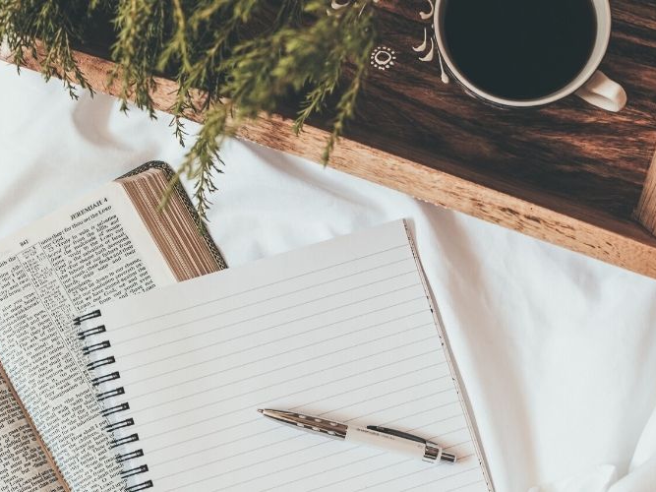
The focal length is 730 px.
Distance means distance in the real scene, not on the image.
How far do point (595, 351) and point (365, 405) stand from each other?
0.23 m

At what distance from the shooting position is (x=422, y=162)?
0.61m

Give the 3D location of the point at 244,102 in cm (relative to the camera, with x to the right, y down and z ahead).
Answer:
(-5, -8, 42)

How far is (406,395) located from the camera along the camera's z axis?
710mm

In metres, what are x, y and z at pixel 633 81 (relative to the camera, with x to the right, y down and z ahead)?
(0.26, -0.14, 0.63)

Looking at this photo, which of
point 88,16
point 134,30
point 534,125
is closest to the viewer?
point 134,30

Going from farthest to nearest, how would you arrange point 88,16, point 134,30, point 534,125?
point 534,125 → point 88,16 → point 134,30

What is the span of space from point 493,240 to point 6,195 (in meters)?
0.50

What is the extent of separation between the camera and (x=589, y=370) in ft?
2.37

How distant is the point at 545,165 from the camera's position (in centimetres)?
64

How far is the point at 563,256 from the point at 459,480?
241 mm

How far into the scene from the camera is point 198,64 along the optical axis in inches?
18.1

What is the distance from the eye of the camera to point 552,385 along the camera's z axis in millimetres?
725

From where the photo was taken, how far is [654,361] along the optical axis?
73 centimetres

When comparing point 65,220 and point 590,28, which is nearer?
point 590,28

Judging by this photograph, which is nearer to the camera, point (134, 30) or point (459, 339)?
point (134, 30)

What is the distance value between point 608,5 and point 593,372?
0.35 metres

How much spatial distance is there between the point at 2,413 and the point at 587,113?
0.62 metres

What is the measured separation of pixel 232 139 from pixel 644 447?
496mm

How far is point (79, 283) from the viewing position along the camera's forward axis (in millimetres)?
723

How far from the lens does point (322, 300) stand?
0.72 meters

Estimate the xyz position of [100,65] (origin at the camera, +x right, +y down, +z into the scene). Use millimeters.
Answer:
(-193, -153, 611)

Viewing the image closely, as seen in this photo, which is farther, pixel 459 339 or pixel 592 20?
pixel 459 339
